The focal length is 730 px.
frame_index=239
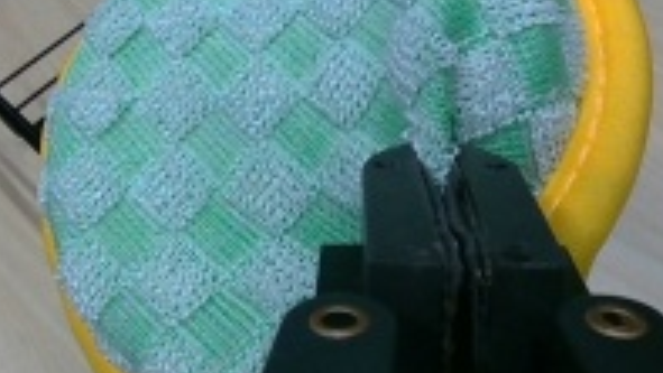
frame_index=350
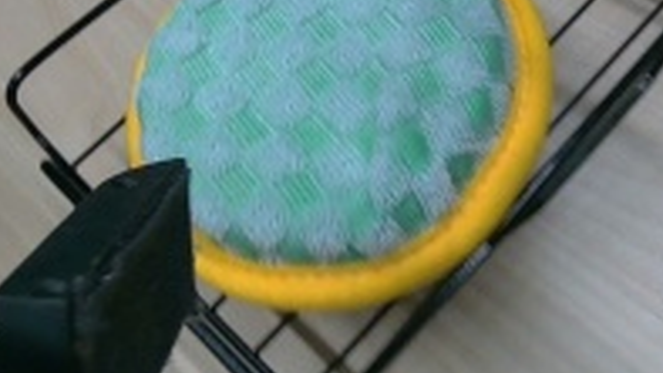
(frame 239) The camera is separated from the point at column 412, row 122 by 0.112 meters.
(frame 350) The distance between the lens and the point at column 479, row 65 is 0.176 meters.
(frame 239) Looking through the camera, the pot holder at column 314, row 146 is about 0.115 meters away.
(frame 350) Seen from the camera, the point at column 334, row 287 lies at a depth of 0.174 meters.
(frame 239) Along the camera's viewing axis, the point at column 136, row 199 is 0.126 meters out.
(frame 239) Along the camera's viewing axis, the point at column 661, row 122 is 0.289 meters out.
